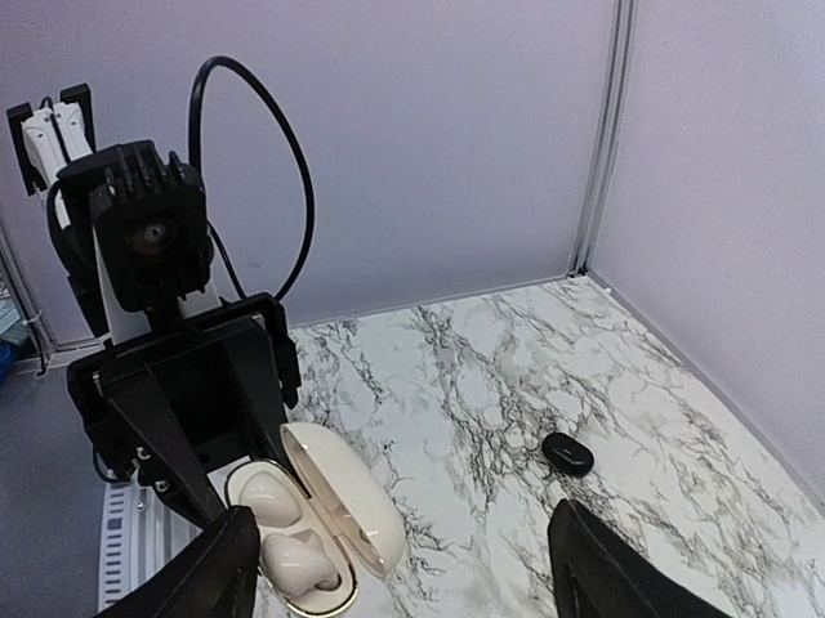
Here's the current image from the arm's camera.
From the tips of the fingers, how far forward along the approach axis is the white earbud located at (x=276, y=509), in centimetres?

1.4 cm

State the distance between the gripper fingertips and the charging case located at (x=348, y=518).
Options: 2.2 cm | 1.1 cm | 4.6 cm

2.2 cm

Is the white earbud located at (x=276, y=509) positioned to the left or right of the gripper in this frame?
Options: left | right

left

